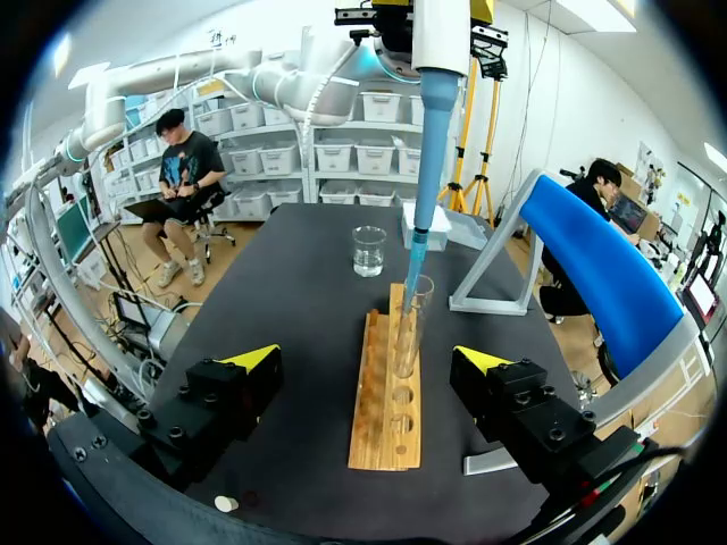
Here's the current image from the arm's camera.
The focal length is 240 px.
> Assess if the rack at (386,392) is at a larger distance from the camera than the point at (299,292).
No.
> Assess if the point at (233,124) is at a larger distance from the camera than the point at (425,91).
Yes.
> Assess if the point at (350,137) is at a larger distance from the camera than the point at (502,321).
Yes.
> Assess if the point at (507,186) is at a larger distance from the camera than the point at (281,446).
Yes.
